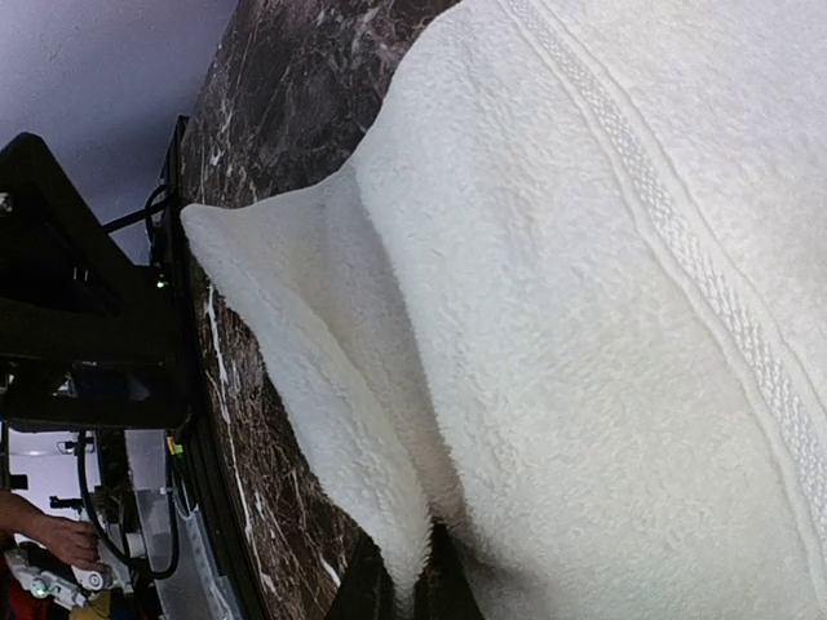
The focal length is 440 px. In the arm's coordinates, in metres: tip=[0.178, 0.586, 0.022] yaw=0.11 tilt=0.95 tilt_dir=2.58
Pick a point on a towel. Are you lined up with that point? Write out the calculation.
Towel: at (538, 323)
Going straight down, the gripper lands at: (411, 532)
Error right in the image ≈ 0.033 m
Error up in the image ≈ 0.048 m
Image right, in the arm's axes = (cos(yaw), sin(yaw)) = (cos(0.11), sin(0.11)) = (0.994, 0.110)
Image up, in the arm's axes = (-sin(yaw), cos(yaw)) = (-0.110, 0.994)
Move = error right · image right + error up · image up = 0.033 · (0.994, 0.110) + 0.048 · (-0.110, 0.994) = (0.028, 0.051) m
Target = tip + move = (0.178, 0.586) + (0.028, 0.051) = (0.206, 0.637) m
Length of the move = √(0.028² + 0.051²) = 0.058 m
Lined up (within 0.02 m)? 0.058 ≥ 0.02, so no
